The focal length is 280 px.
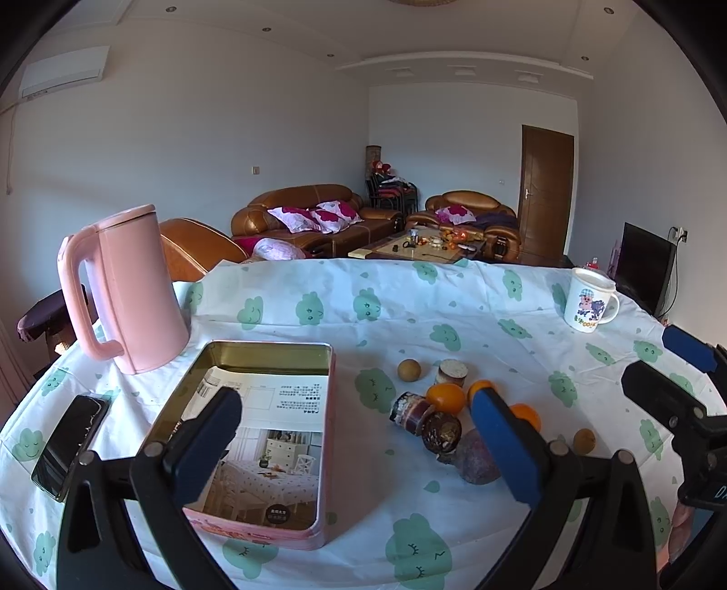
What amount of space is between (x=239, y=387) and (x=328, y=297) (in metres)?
0.221

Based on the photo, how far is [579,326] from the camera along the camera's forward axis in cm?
39.0

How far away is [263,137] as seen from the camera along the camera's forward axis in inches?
99.58

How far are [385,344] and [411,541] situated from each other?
0.843 ft

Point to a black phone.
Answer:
(71, 445)

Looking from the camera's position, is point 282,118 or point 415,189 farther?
point 415,189

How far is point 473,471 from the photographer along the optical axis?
170 millimetres

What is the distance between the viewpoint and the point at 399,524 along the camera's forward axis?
0.160 metres

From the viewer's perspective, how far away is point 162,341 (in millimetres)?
319

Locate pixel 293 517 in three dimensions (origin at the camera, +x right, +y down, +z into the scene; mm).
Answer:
(-47, 156, 163)

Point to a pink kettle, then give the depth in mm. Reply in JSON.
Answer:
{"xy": [123, 291], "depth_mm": 260}

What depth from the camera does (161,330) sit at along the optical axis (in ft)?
1.044

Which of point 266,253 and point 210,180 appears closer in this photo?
point 266,253

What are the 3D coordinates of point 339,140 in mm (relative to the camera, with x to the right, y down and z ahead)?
(-242, -2561, 3626)

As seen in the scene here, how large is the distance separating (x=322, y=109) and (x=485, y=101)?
256.4cm

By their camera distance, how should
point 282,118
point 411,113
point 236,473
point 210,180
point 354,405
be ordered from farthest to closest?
point 411,113 > point 282,118 > point 210,180 > point 354,405 > point 236,473

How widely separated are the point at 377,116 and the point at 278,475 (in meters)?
5.229

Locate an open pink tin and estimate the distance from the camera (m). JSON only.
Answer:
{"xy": [327, 409], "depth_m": 0.217}

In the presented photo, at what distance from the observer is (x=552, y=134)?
9.176 ft

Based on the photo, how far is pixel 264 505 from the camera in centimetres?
16.9
